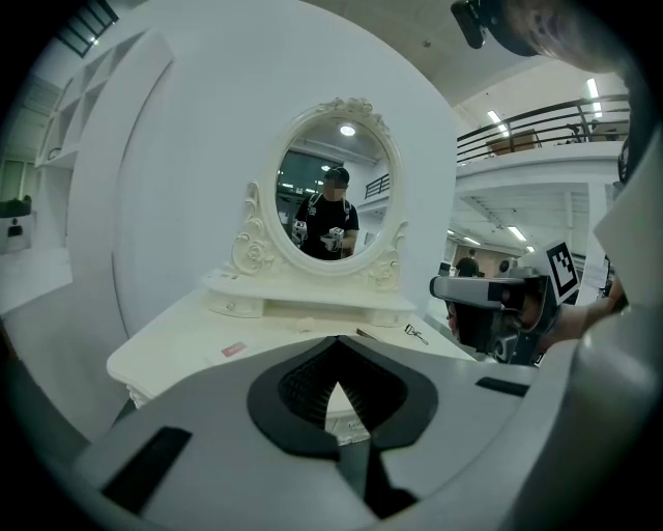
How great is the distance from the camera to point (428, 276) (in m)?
0.761

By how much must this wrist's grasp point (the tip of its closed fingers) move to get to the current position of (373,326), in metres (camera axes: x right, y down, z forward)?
(0.145, 0.186, 0.439)

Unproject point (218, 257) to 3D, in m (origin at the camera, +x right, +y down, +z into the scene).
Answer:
(-0.421, -0.015, 0.506)

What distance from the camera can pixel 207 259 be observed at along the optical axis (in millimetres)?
500

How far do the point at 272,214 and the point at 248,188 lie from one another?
12.3 cm

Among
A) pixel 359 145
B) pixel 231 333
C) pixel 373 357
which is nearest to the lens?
pixel 373 357

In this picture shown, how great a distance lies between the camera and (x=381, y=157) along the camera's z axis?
0.576m

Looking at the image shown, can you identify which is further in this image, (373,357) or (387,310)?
(387,310)

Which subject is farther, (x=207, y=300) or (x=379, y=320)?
(x=379, y=320)

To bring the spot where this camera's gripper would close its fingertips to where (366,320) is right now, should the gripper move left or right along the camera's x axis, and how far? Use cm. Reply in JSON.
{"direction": "right", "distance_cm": 12.3}

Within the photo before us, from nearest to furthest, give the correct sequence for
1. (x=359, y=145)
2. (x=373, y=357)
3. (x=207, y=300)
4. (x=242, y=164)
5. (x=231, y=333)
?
(x=373, y=357)
(x=231, y=333)
(x=207, y=300)
(x=242, y=164)
(x=359, y=145)

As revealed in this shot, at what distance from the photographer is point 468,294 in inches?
4.98

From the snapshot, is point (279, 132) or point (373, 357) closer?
point (373, 357)

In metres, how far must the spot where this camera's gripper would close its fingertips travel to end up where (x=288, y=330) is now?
0.379

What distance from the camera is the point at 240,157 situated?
458mm

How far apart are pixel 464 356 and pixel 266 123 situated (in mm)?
1098

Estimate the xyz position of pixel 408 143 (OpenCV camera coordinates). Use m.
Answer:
(0.341, -0.528, 0.562)

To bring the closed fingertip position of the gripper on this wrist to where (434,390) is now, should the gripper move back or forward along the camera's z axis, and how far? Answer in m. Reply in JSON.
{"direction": "back", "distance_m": 0.065}

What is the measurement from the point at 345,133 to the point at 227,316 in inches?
30.52

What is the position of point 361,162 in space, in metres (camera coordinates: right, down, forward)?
(0.116, -0.402, 0.567)

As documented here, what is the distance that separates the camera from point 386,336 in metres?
0.491

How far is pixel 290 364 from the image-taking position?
6.9 cm

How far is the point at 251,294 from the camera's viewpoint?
41.3 cm

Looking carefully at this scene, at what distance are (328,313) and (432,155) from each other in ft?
2.944

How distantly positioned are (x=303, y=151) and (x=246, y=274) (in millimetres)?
490

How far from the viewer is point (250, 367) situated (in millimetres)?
65

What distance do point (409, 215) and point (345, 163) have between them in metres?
0.350
